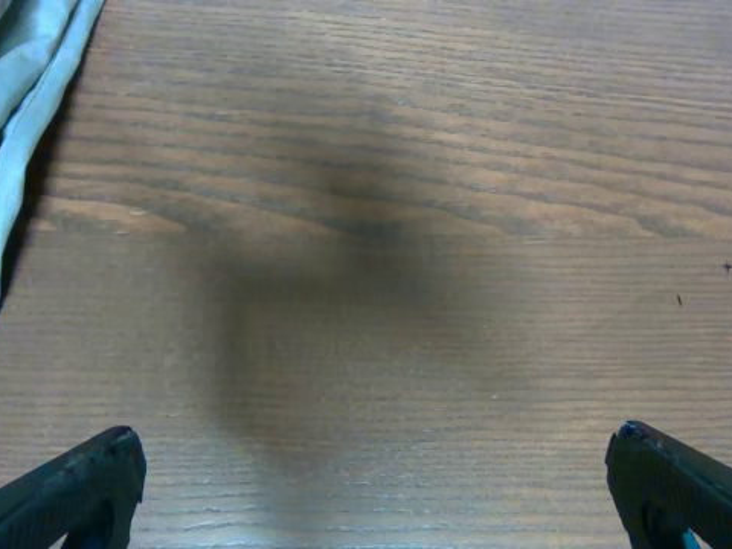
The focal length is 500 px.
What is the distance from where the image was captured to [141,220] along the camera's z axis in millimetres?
244

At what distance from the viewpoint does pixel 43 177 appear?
0.806 ft

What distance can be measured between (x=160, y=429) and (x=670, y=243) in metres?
0.274

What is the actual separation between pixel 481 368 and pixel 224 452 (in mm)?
122

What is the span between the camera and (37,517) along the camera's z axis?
0.067m

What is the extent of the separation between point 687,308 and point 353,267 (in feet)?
0.582

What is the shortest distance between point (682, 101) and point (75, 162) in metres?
0.347

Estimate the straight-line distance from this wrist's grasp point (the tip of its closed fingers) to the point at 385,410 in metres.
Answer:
0.134

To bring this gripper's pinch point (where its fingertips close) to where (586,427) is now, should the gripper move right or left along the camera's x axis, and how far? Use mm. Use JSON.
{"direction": "right", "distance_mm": 104}

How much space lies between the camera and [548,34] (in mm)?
303

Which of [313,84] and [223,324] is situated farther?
[313,84]

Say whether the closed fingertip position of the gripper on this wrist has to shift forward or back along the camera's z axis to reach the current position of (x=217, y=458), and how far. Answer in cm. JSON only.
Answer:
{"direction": "forward", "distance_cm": 11.9}

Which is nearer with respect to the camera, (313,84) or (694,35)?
(313,84)

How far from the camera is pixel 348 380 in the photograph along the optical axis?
0.229 meters

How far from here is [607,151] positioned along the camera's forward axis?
28.1 cm

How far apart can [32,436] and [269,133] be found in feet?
0.582

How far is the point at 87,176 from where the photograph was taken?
24.8 centimetres

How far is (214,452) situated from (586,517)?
6.63 inches

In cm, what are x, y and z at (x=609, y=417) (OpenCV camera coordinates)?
(11.7, 6.9, 23.4)

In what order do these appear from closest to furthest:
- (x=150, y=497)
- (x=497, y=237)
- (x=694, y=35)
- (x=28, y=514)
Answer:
(x=28, y=514) < (x=150, y=497) < (x=497, y=237) < (x=694, y=35)

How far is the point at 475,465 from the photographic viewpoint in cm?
22.2

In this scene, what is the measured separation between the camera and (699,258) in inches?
10.44

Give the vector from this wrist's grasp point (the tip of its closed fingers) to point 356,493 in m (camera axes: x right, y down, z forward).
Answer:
(-0.006, 0.061, 0.119)

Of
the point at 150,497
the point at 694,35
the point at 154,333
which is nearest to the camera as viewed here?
the point at 150,497

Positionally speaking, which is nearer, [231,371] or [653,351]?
[231,371]

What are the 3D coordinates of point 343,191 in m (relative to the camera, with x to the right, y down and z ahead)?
(-0.011, -0.043, 0.258)

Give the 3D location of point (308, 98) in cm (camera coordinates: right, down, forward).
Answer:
(-3.1, -9.7, 27.3)
